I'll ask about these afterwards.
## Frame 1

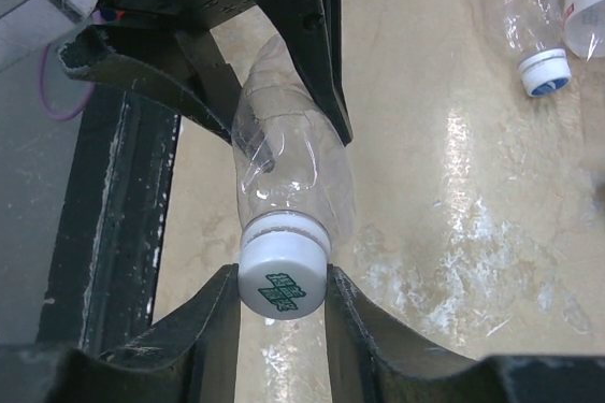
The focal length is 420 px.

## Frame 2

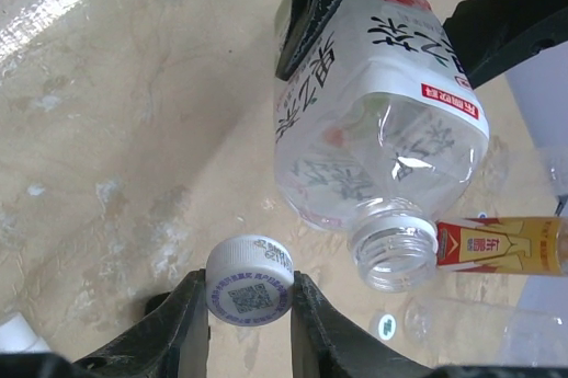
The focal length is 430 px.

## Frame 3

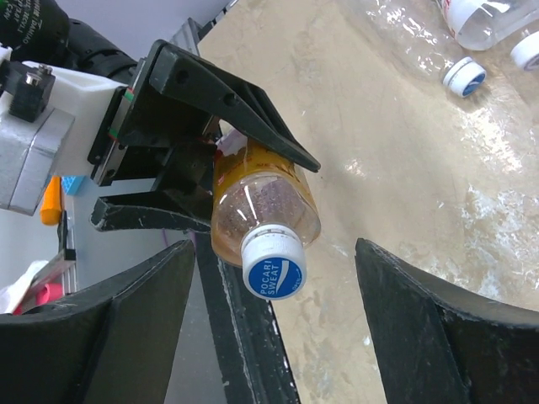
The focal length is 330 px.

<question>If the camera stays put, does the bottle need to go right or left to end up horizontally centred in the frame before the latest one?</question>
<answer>left</answer>
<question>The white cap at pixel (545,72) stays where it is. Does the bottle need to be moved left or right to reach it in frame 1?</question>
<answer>right</answer>
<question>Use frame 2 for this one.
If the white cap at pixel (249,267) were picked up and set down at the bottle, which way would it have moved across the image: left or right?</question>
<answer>right</answer>
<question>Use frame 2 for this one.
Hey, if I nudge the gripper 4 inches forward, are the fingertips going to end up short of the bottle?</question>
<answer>no</answer>
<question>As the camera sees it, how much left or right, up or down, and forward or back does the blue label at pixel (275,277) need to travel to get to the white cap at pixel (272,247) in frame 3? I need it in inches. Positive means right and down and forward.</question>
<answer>(-0.1, -0.5, -0.1)</answer>
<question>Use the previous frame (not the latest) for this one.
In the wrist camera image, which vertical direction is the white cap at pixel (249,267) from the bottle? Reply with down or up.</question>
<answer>down</answer>
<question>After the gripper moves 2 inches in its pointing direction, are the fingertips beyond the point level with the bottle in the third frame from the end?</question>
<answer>yes</answer>
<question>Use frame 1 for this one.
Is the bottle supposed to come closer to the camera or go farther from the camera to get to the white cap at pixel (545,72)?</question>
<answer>farther</answer>
